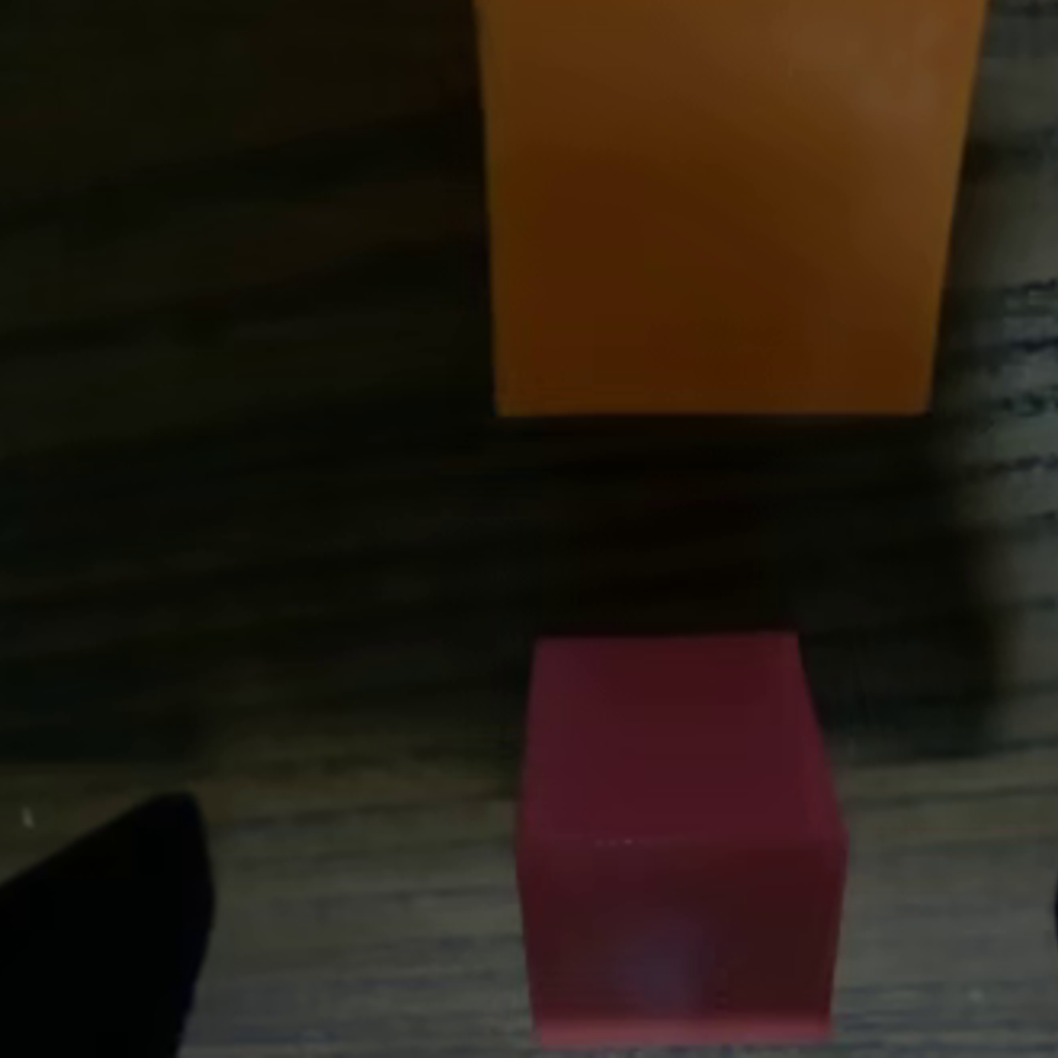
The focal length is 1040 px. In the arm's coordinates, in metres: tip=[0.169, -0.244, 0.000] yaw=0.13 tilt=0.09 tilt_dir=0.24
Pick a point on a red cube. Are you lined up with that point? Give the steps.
Red cube: pixel (678, 835)
Where the gripper would land: (624, 867)
Gap right in the picture: about 0.003 m
Gap up in the picture: about 0.017 m
Picture right, in the arm's axes = (cos(yaw), sin(yaw)) = (cos(0.13), sin(0.13)) = (0.992, 0.130)
Picture up, in the arm's axes = (-sin(yaw), cos(yaw)) = (-0.130, 0.992)
Move = gap right * picture right + gap up * picture up = 0.003 * (0.992, 0.130) + 0.017 * (-0.130, 0.992) = (0.001, 0.017) m
Target = tip + move = (0.169, -0.244) + (0.001, 0.017) = (0.170, -0.227) m
Length of the move = sqrt(0.001^2 + 0.017^2) = 0.017 m
Lined up (within 0.02 m)? 0.017 < 0.02, so yes
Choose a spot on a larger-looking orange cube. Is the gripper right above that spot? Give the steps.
Larger-looking orange cube: pixel (722, 168)
Where the gripper would land: (624, 867)
Gap right in the picture: about 0.005 m
Gap up in the picture: about 0.065 m
Picture right, in the arm's axes = (cos(yaw), sin(yaw)) = (cos(0.13), sin(0.13)) = (0.992, 0.130)
Picture up, in the arm's axes = (-sin(yaw), cos(yaw)) = (-0.130, 0.992)
Move = gap right * picture right + gap up * picture up = 0.005 * (0.992, 0.130) + 0.065 * (-0.130, 0.992) = (-0.003, 0.065) m
Target = tip + move = (0.169, -0.244) + (-0.003, 0.065) = (0.166, -0.179) m
Length of the move = sqrt((-0.003)^2 + 0.065^2) = 0.065 m
Lined up (within 0.02 m)? 0.065 >= 0.02, so no
